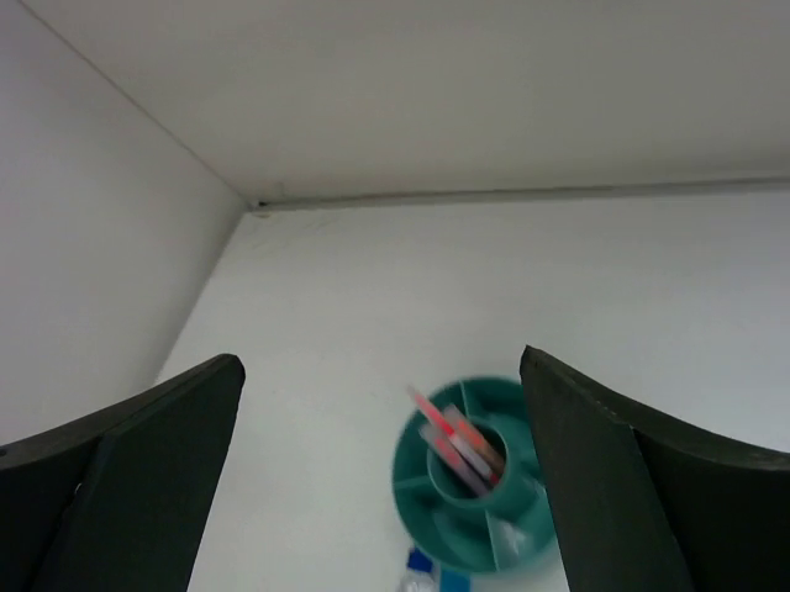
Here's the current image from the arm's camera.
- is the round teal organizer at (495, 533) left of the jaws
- No.
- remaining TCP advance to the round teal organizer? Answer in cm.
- 1.2 cm.
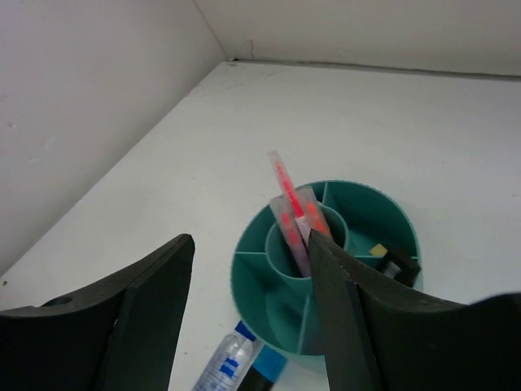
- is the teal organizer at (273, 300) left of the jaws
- No.
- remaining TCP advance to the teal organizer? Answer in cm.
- 4.1 cm.
